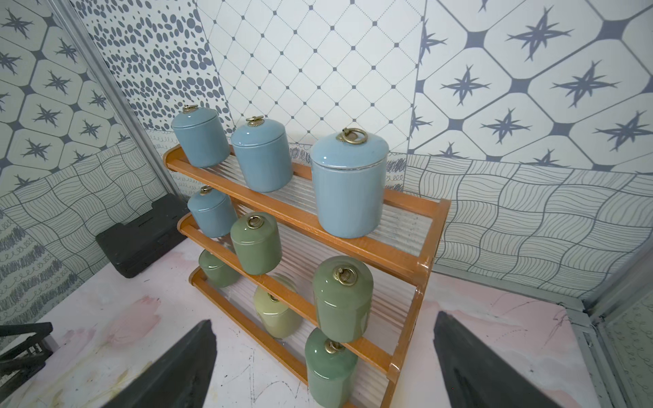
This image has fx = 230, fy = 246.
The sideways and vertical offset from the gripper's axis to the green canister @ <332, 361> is 1.1 cm right and 24.7 cm down.
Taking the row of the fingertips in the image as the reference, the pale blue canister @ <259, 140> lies above it.
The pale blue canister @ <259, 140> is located 24.5 cm from the end effector's fingertips.
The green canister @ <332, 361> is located 27.9 cm from the end effector's fingertips.
